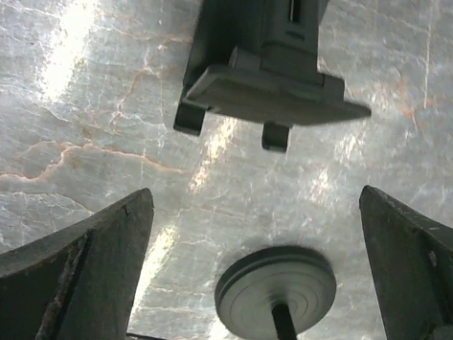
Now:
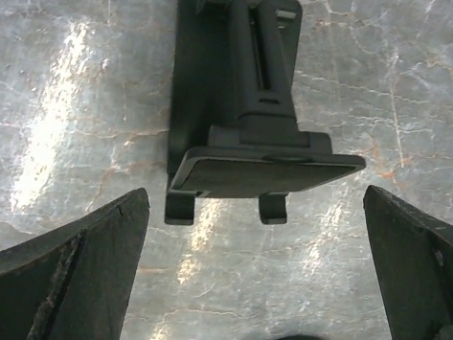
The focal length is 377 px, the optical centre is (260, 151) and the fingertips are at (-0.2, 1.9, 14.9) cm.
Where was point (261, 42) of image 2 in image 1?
out of view
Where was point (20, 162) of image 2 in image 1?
[60, 52]
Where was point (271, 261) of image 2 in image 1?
[282, 178]
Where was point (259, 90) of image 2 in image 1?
[287, 22]
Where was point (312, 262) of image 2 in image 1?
[320, 184]
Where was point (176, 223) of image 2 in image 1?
[187, 132]
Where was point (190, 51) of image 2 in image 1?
out of view
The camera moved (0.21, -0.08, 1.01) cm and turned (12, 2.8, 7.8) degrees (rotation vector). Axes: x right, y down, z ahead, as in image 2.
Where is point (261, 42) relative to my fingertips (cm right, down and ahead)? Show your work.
Same point in image 1: out of view, so can't triangulate
Depth: about 17.2 cm
Right of the camera = (x - centre x) * depth / focal length = (261 - 260) * 17.2 / 377 = 0.0 cm
Down from the camera = (y - centre y) * depth / focal length = (42 - 151) * 17.2 / 377 = -5.0 cm
Offset = (right, down, depth) - fingertips = (0.0, -5.0, 17.2) - (-0.2, 1.9, 14.9) = (0.2, -6.9, 2.3) cm
Between the fingers? no
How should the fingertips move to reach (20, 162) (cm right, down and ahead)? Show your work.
Same point in image 1: (60, 52)
Lens distortion: small
Without the rotation = (60, 52) rotated by (-12, -2.8, -7.8) degrees = (35, 160)
Parallax in x = 35 - 20 = 15 px
Pixels from centre = 35 - 260 = -225 px
Depth = (focal length * move right - pixels from centre * move ahead) / parallax = (377 * 0.21 - (-225) * 1.01) / 15 = (79.17 - (-227.25)) / 15 = 306.42 / 15 = 20.4 cm
Right of the camera: about -13.2 cm
Down from the camera: about 0.6 cm
Offset = (right, down, depth) - fingertips = (-13.2, 0.6, 20.4) - (-0.2, 1.9, 14.9) = (-13.0, -1.3, 5.5) cm
Between the fingers? no
